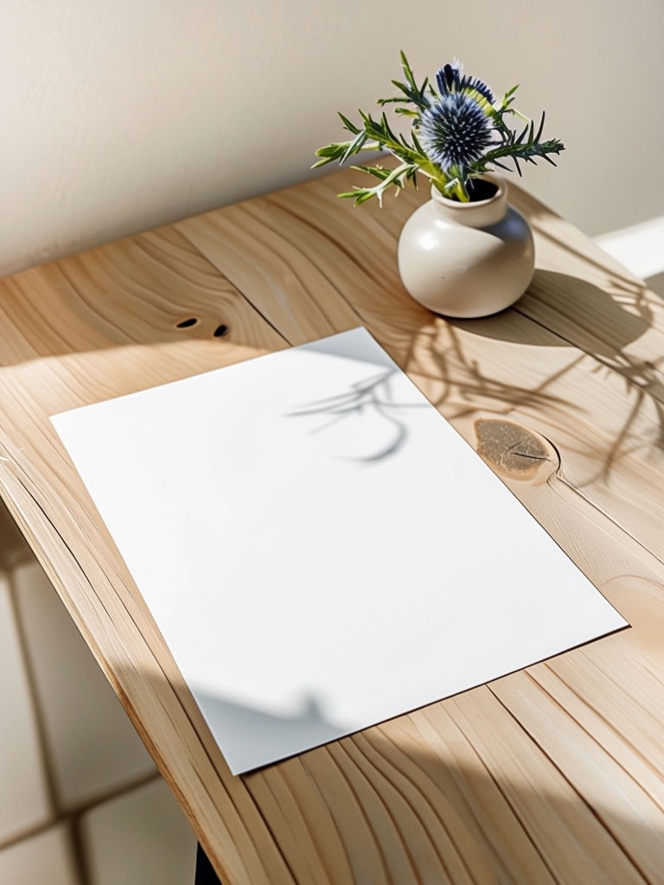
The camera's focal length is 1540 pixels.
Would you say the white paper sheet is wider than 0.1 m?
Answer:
yes
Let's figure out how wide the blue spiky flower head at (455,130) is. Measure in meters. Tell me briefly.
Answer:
roughly 0.048 m
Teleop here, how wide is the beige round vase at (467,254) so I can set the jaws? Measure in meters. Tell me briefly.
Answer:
Probably around 0.088 m.
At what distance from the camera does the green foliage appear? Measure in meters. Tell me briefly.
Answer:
It's about 0.948 m away.
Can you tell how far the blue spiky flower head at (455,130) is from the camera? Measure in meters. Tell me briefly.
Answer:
Approximately 0.937 m.
